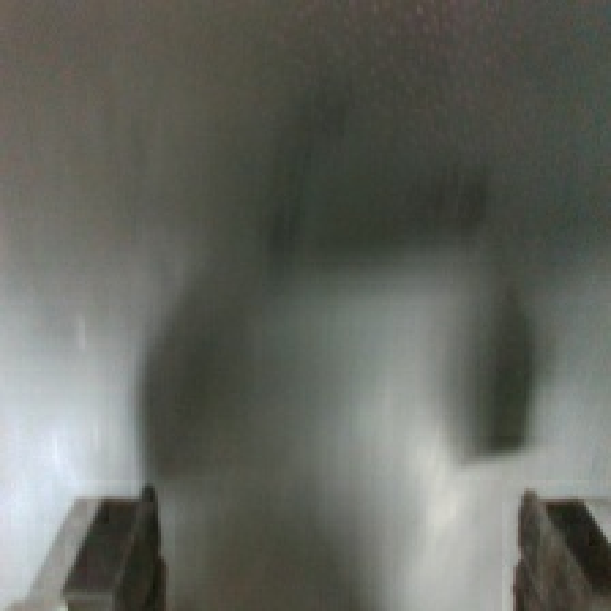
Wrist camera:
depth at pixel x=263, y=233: 82 millimetres.
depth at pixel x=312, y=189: 81 millimetres.
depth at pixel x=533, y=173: 82 millimetres.
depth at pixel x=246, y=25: 74 millimetres.
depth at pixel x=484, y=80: 78 millimetres.
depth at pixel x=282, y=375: 89 millimetres.
